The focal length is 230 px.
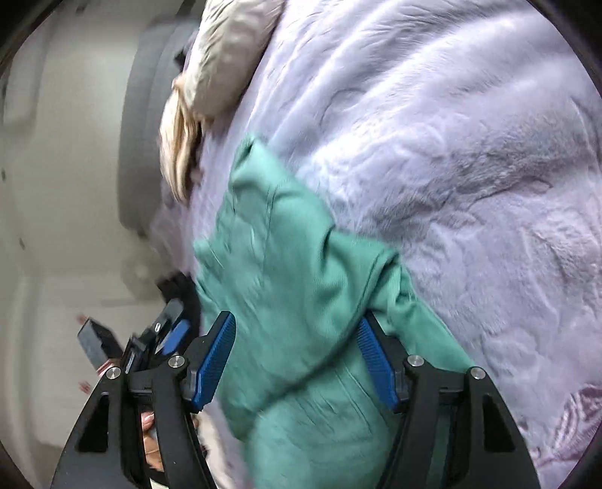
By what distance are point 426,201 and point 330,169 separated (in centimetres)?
7.3

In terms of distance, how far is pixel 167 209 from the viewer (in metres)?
1.28

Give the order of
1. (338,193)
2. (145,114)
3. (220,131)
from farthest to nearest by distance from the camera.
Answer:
1. (145,114)
2. (220,131)
3. (338,193)

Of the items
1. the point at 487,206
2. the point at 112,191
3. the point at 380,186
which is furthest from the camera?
the point at 112,191

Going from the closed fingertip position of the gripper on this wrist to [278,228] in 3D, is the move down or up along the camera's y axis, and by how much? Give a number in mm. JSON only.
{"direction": "up", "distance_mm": 56}

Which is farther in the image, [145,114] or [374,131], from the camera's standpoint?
[145,114]

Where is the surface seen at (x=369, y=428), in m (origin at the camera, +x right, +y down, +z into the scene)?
(0.045, 0.106, 0.108)

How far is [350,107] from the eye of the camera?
0.13 metres

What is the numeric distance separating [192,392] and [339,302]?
0.286 ft

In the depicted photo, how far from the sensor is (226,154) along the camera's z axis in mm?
391

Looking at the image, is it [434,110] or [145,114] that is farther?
[145,114]

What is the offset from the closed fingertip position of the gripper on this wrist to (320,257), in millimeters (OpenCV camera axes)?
(13, -35, 6)

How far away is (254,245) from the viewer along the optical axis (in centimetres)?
21.0

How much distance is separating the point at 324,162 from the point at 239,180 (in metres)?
0.10

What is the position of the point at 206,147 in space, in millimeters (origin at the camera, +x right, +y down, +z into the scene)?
(-248, -299, 559)

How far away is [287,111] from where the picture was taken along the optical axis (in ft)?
0.62

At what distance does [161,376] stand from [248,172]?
18.2 centimetres

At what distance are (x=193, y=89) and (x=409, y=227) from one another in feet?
1.47

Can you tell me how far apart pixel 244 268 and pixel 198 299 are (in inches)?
19.00

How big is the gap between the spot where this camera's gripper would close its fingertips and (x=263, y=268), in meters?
0.08

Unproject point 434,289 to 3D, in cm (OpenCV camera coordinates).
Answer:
(6.3, 1.6, 9.3)

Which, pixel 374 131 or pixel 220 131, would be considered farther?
pixel 220 131

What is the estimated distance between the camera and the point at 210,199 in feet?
1.60

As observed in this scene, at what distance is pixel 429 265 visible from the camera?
9.5cm

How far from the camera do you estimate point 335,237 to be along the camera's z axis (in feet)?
0.43

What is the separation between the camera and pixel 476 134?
0.07m

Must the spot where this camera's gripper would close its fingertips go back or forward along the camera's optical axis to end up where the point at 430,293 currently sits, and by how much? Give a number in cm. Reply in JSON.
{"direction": "back", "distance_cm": 3.5}
